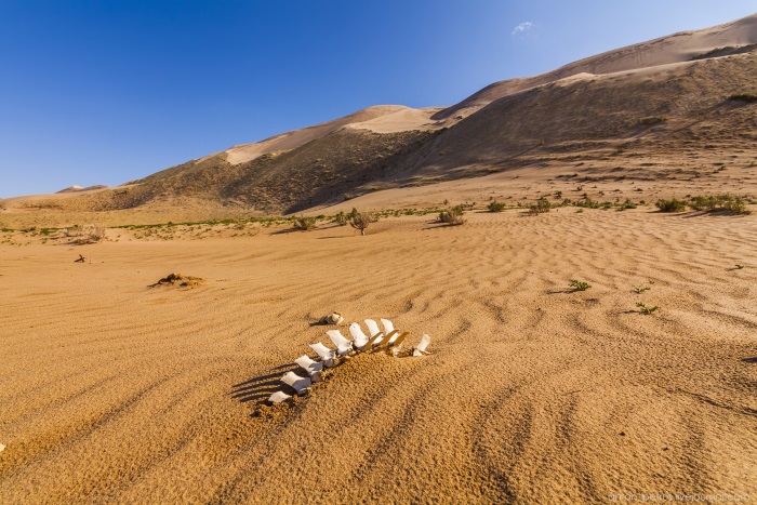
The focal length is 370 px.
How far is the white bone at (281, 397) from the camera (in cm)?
164.5
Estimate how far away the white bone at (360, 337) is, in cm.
198.3
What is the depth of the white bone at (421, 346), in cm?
203.9
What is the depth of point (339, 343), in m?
1.881
